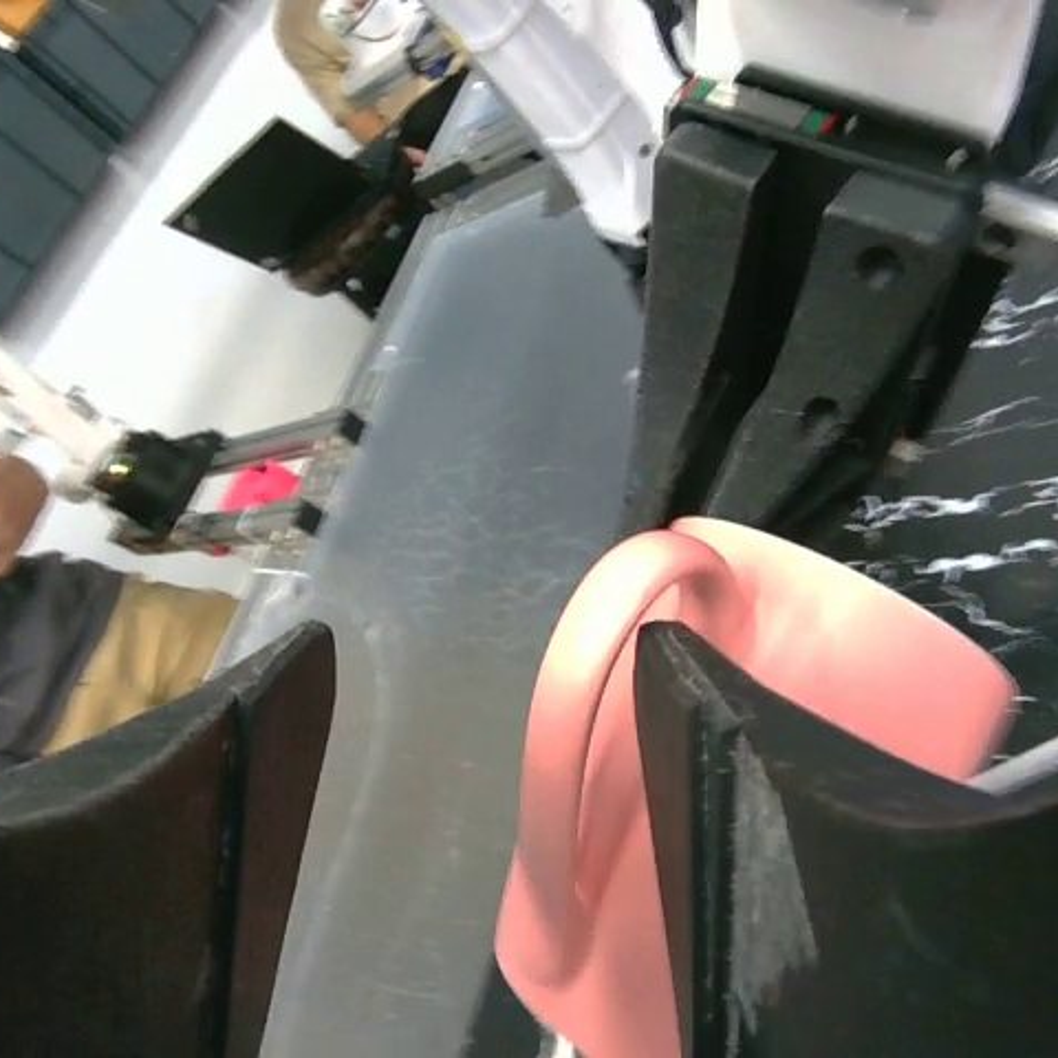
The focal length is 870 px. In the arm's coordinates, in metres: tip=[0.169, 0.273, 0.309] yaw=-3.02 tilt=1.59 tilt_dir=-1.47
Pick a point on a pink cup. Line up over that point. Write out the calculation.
Pink cup: at (803, 622)
Going straight down, the gripper lands at: (973, 975)
Error right in the picture ≈ 0.041 m, ignoring height (the point only appears left of the landing spot because of the viewpoint)
Error up in the picture ≈ 0.008 m
Picture right, in the arm's axes = (cos(yaw), sin(yaw)) = (cos(-3.02), sin(-3.02)) = (-0.993, -0.121)
Picture up, in the arm's axes = (-sin(yaw), cos(yaw)) = (0.121, -0.993)
Move = error right × picture right + error up × picture up = 0.041 × (-0.993, -0.121) + 0.008 × (0.121, -0.993) = (-0.040, -0.013) m
New position = tip + move = (0.169, 0.273) + (-0.040, -0.013) = (0.129, 0.260) m
Length of the move = √((-0.040)² + (-0.013)²) = 0.042 m
Lined up before moving (within 0.02 m)? 0.042 ≥ 0.02, so no
